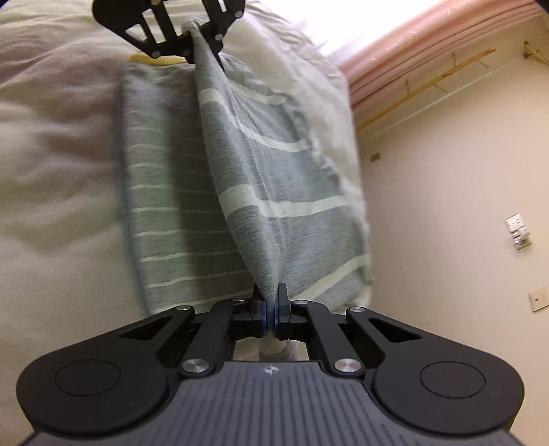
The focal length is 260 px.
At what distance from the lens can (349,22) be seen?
1.23 meters

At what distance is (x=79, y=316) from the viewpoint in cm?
12.2

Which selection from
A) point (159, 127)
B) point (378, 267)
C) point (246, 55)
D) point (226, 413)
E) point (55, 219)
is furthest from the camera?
point (378, 267)

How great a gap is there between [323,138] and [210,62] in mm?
382

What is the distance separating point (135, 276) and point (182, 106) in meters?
0.16

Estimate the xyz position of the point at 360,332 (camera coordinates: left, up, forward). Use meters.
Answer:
(-0.028, -0.032, 0.075)

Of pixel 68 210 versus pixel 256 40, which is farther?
pixel 256 40

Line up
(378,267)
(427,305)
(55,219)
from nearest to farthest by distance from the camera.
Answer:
(55,219) → (427,305) → (378,267)

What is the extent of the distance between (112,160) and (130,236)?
0.07 m

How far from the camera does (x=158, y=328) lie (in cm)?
7.7

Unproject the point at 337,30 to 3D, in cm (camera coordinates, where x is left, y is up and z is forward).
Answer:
(-42.9, 138.1, 129.6)

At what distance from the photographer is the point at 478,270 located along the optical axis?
922mm

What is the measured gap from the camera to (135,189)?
17.2cm

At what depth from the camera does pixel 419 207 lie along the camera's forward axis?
136.5 cm

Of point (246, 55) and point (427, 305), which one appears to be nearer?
point (246, 55)

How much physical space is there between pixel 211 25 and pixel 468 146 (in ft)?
5.73

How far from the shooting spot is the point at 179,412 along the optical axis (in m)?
0.04

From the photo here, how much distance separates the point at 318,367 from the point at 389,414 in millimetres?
22

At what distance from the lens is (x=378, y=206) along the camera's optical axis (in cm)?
161.8

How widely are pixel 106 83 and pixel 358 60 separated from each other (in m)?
1.82

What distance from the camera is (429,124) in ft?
5.18

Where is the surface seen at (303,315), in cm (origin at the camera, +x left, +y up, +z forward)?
(-1.2, -3.3, 9.8)

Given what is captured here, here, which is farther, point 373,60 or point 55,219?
point 373,60
